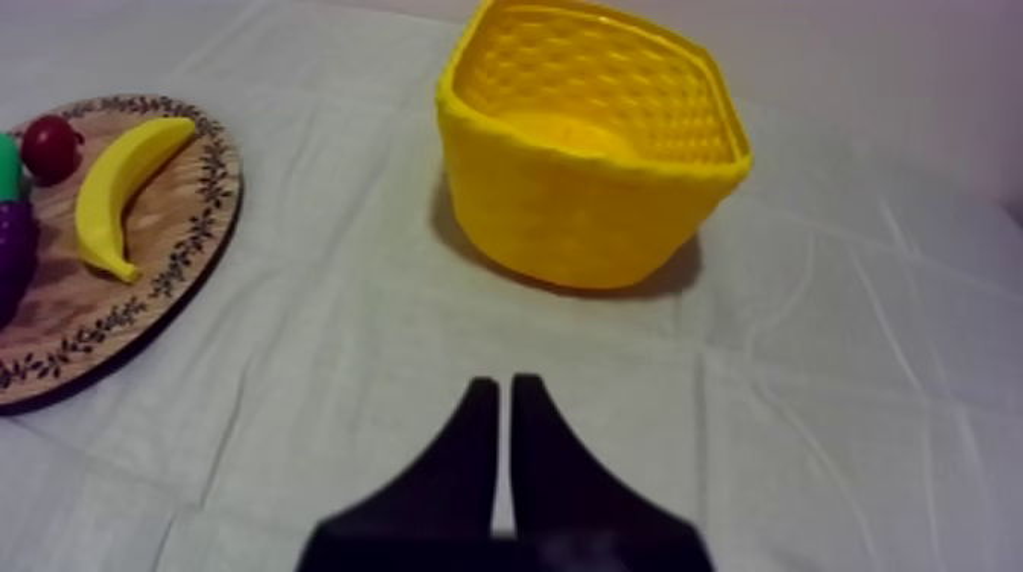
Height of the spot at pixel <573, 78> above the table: 4.2cm.
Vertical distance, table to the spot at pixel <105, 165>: 3.6cm.
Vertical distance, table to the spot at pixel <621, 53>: 7.3cm.
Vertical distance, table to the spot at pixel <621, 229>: 6.3cm.
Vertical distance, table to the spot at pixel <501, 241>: 3.0cm.
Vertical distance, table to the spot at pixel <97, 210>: 3.2cm.
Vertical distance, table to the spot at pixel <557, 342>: 0.0cm.
